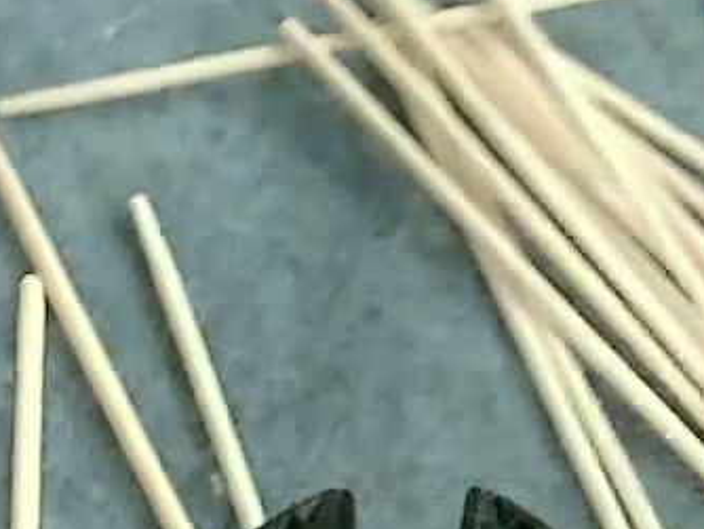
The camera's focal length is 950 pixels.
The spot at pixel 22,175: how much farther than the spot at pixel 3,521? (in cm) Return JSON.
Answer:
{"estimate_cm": 3.7}
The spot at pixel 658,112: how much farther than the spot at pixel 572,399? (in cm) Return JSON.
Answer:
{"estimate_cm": 4.0}
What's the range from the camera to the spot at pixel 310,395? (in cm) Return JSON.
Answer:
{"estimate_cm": 24.6}
